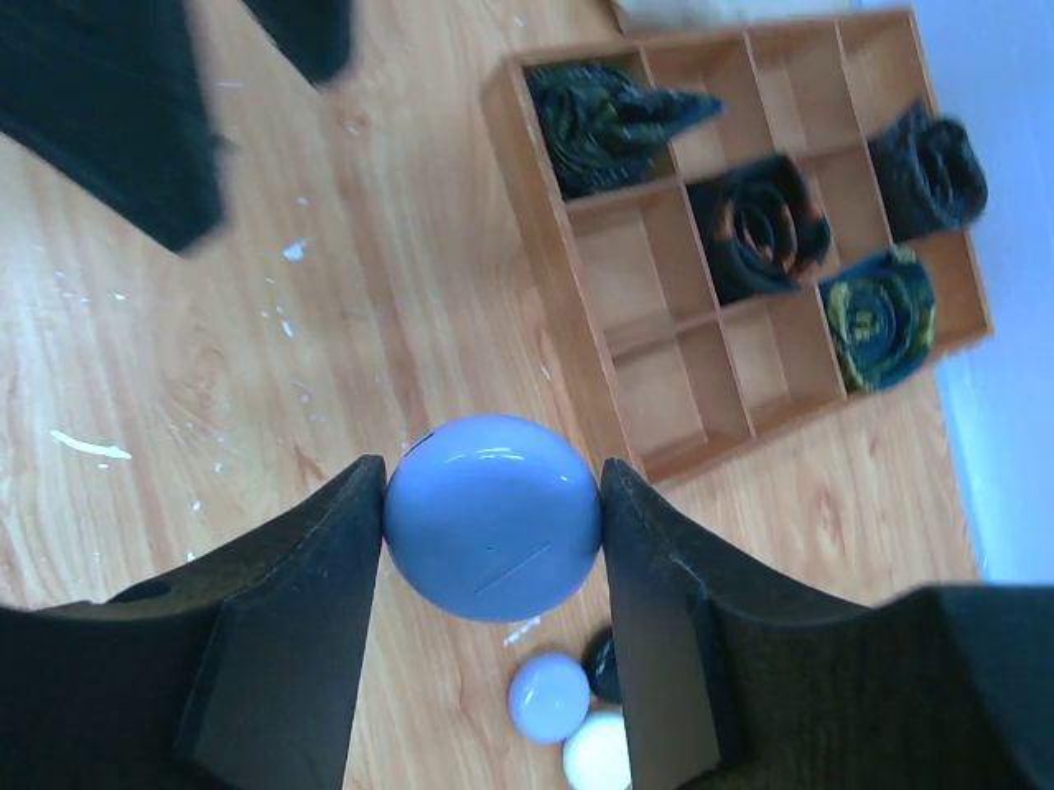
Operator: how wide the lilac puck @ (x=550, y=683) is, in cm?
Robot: The lilac puck @ (x=550, y=683): about 4.7 cm.
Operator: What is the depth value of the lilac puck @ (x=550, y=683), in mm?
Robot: The lilac puck @ (x=550, y=683) sits about 365 mm away.
